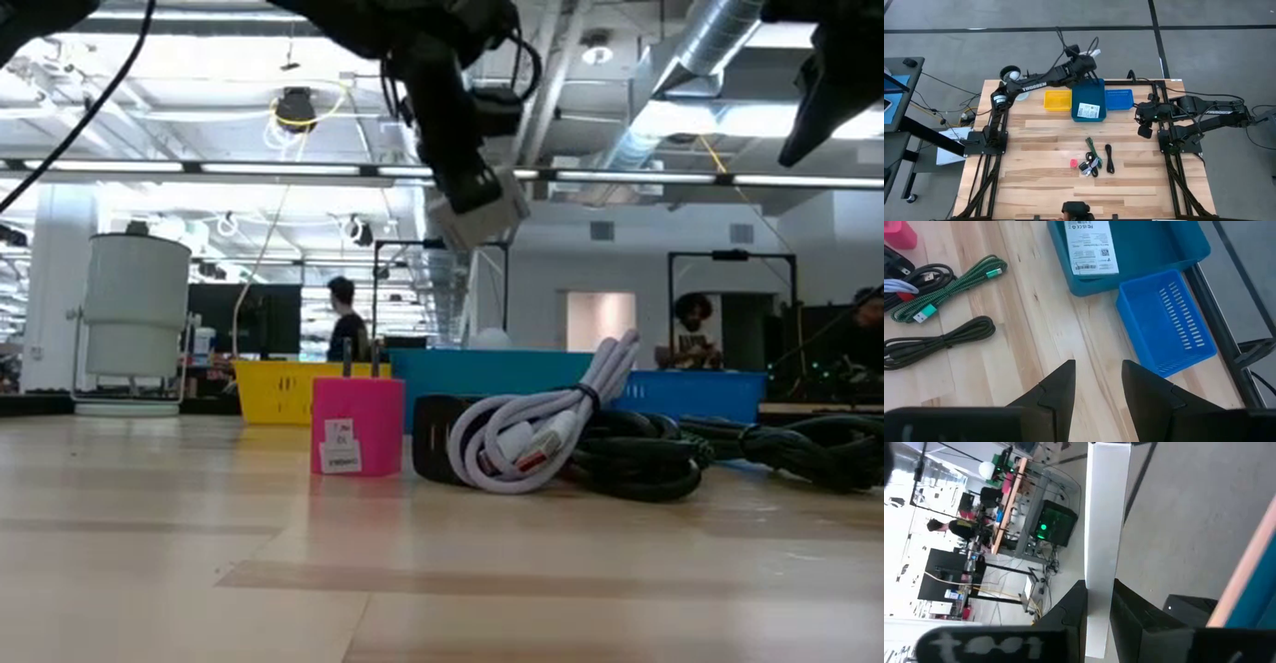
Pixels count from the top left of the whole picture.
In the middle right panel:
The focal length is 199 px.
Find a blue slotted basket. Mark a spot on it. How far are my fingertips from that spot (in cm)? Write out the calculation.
Where the fingertips would meet: pixel (1100, 367), depth ~ 10.9 cm
Blue slotted basket: pixel (1172, 322), depth ~ 36.0 cm
Ahead = object depth - fingertip depth = 36.0 - 10.9 = 25.1 cm
Right of the fingertips ~ 15.6 cm
Down from the fingertips ~ -3.8 cm
Straight-line distance = sqrt(ahead**2 + right**2 + down**2) = sqrt(25.1**2 + 15.6**2 + (-3.8)**2) = 29.8 cm
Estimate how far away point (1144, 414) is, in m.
0.08
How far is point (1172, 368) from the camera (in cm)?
29.2
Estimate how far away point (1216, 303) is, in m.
0.38
